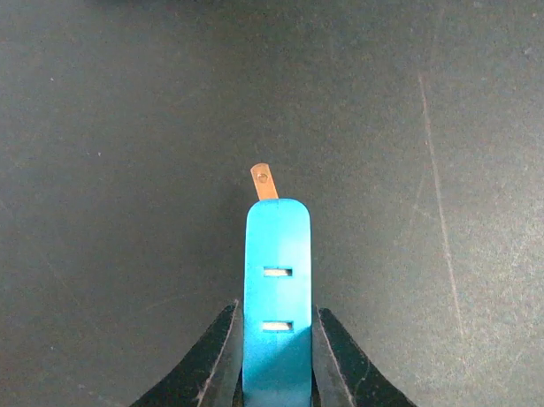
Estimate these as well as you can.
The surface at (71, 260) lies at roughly 17.7 cm from the camera.
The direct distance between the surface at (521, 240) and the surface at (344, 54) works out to 10.9 cm.
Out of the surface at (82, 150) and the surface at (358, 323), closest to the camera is the surface at (358, 323).
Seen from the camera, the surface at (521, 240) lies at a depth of 13.6 cm.
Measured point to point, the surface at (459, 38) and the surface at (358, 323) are 13.0 cm apart.
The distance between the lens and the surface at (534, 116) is 13.9 cm.
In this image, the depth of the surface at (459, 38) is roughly 14.8 cm.
